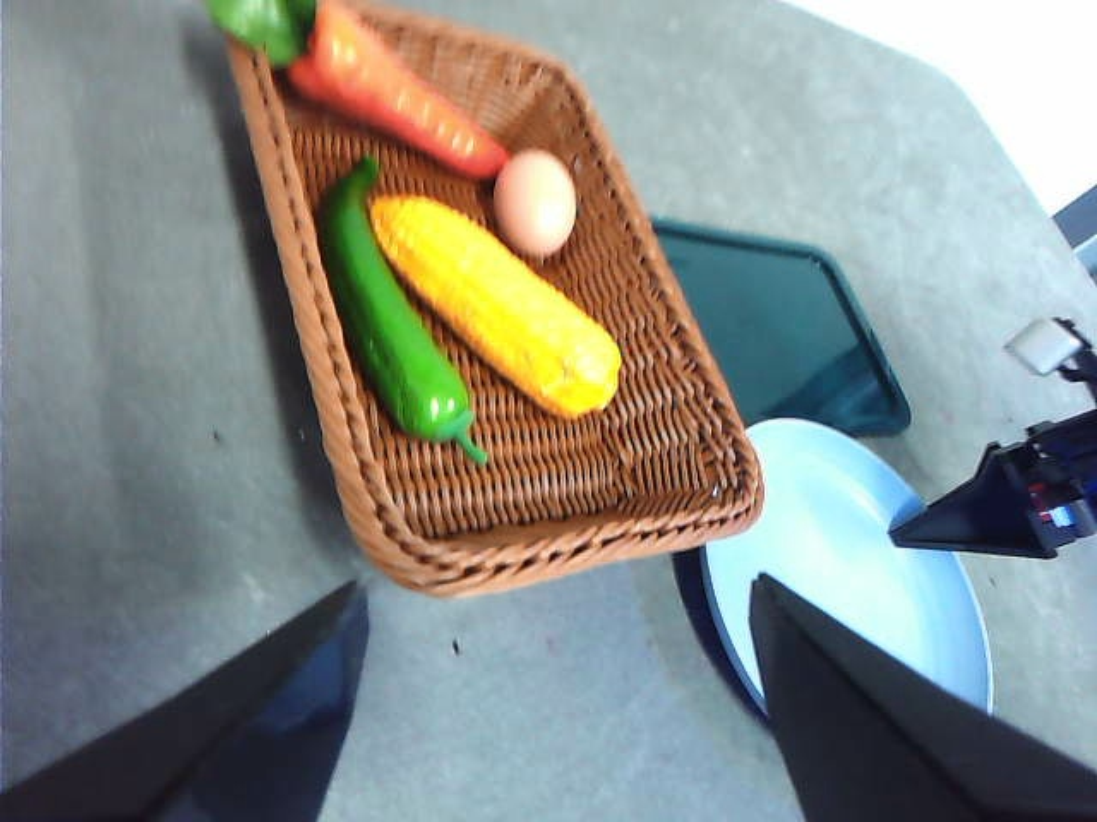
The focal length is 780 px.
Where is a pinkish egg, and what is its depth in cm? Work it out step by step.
Position in the image: (535, 201)
Edge pixels: (494, 204), (576, 204)
Apparent size = 576 - 494 = 82 px
Actual size ≈ 4.3 cm
Depth = focal length * actual size / apparent size = 780 * 4.3 / 82 = 40.9 cm
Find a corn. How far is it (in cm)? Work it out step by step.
Position in the image: (499, 307)
Edge pixels: (372, 200), (610, 400)
Apparent size = sqrt((610 - 372)^2 + (400 - 200)^2) = 311 px
Actual size ≈ 14.4 cm
Depth = focal length * actual size / apparent size = 780 * 14.4 / 311 = 36.1 cm
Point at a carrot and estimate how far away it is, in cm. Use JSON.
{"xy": [396, 95], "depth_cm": 37.1}
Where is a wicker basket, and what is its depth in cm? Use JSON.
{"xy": [686, 464], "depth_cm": 37.3}
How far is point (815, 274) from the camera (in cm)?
60.5
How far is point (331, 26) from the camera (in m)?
0.344
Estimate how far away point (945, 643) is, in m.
0.455
